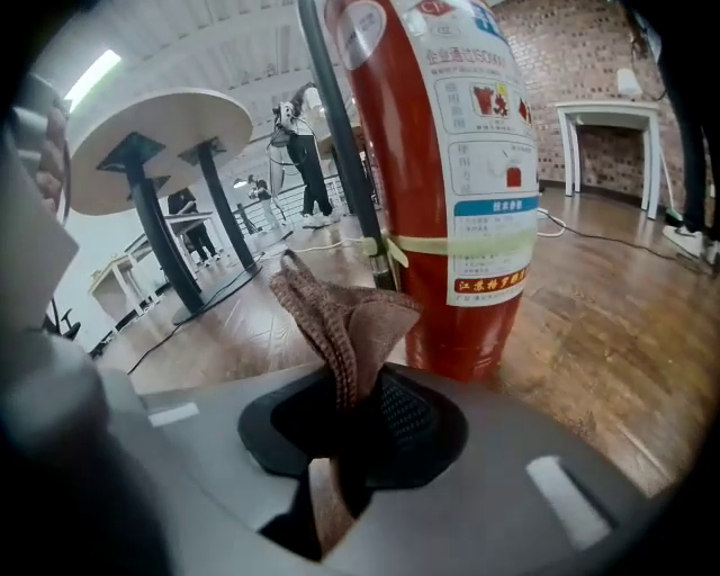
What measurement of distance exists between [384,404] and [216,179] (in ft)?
3.356

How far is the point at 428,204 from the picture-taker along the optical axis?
0.265ft

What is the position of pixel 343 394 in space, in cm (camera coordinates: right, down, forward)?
(-1.0, 6.2, 8.6)

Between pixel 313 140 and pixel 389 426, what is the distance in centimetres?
148.8

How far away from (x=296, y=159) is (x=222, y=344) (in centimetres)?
129.1

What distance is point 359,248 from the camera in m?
0.633

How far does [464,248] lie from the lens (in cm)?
8.1

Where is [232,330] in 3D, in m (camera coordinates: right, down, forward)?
(-0.320, 0.113, 0.357)

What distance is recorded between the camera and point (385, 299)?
101mm

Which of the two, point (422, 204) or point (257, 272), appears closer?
point (422, 204)

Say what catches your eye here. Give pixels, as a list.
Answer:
- extinguisher [450, 169]
- cloth [338, 315]
- round table [158, 135]

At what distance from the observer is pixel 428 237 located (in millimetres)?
90

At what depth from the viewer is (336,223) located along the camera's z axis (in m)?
1.229

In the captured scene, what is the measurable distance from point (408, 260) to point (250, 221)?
479.7 centimetres

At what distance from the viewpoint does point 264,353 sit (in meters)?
0.270

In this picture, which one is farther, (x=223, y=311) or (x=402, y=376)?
(x=223, y=311)

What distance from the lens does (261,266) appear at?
756 mm

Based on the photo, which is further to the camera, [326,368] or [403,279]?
[403,279]
